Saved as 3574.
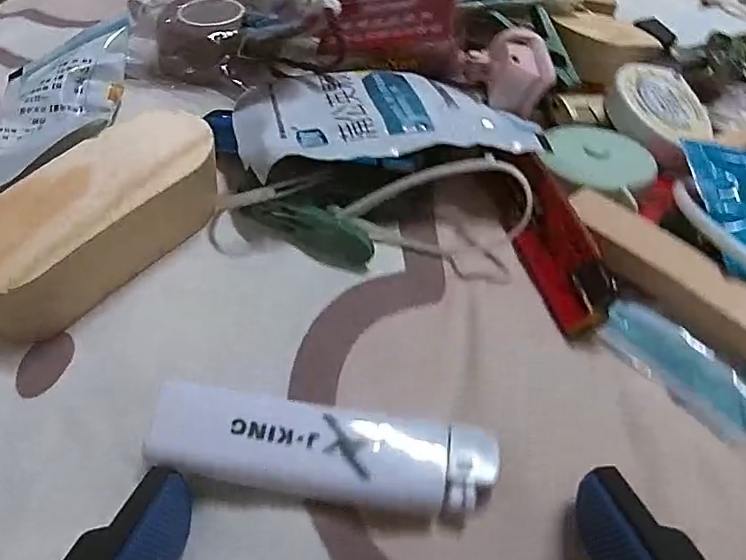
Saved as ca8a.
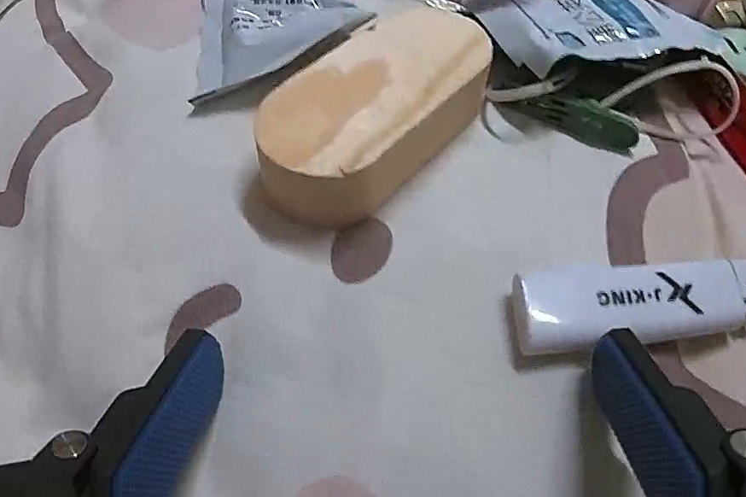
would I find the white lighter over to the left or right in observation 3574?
left
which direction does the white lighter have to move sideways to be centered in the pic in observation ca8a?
left
